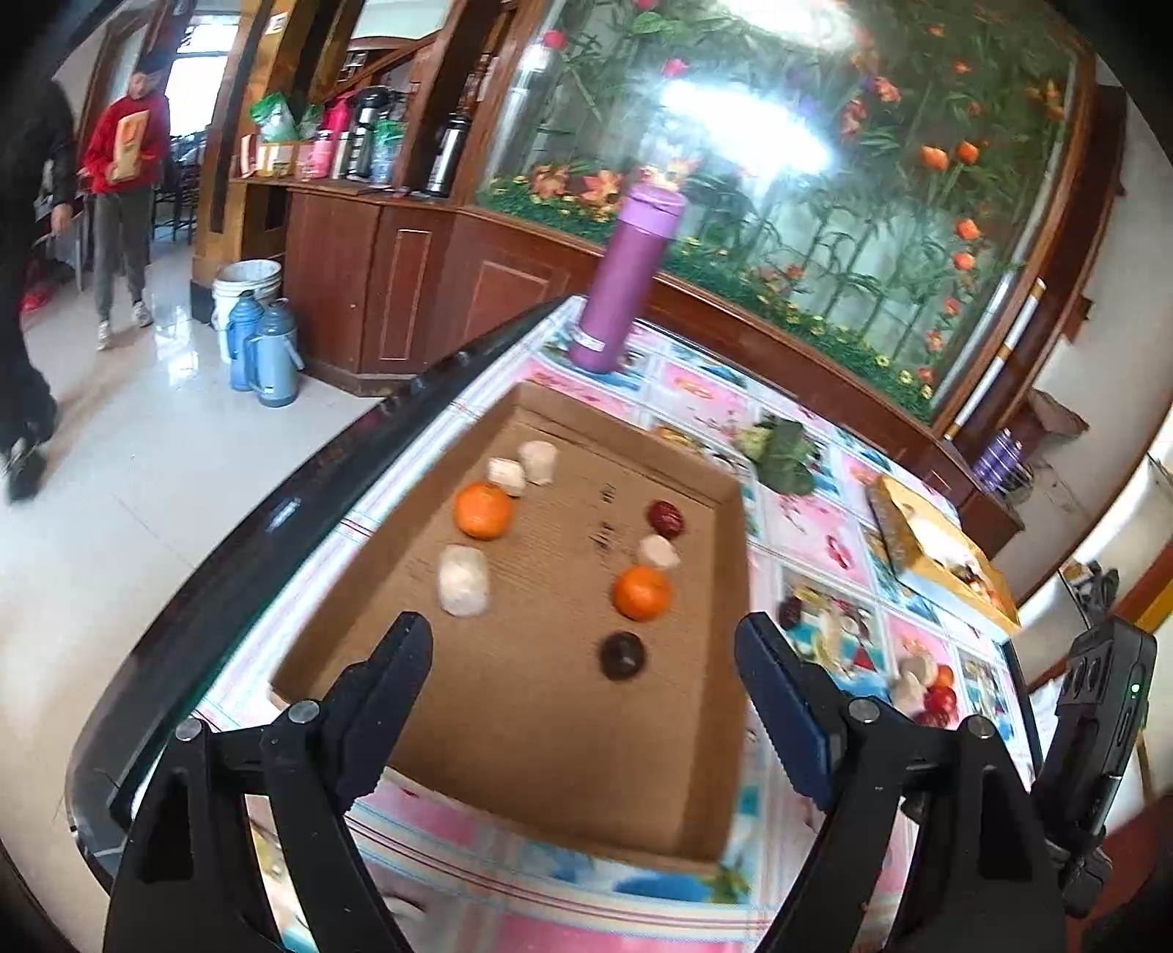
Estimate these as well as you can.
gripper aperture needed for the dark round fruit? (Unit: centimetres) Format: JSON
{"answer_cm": 2.7}
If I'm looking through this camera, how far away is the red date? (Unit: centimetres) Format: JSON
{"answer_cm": 32.8}
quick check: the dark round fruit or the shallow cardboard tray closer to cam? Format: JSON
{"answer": "shallow cardboard tray"}
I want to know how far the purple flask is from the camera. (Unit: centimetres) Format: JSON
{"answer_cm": 44.0}
